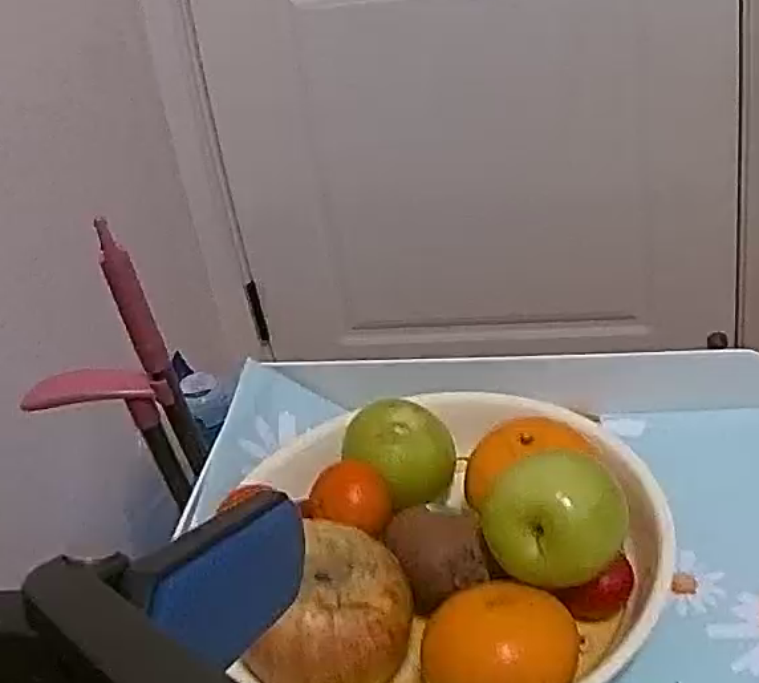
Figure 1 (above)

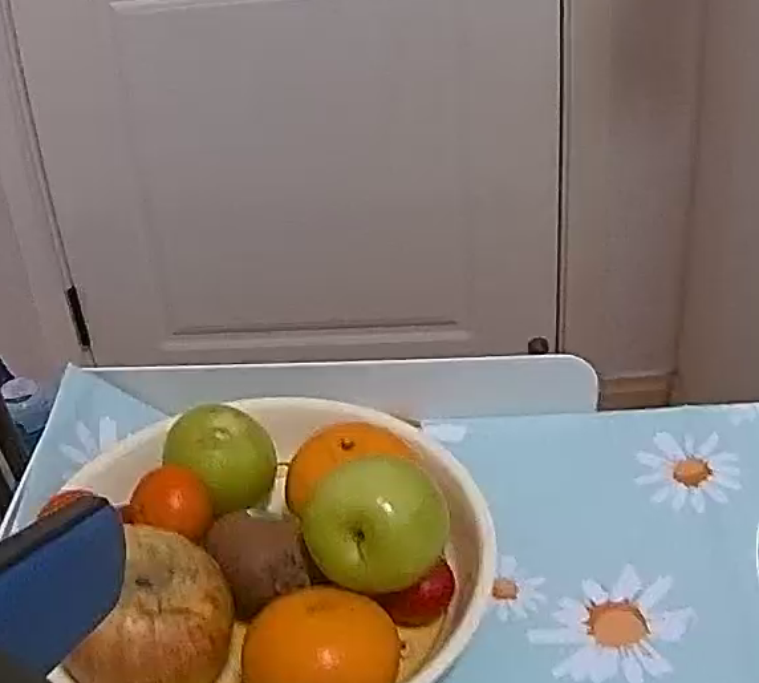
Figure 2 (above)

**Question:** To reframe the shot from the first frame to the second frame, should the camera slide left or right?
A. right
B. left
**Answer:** A

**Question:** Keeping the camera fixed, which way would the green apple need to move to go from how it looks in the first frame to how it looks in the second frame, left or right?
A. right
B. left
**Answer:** B

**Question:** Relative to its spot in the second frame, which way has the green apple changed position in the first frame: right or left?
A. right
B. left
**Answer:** A

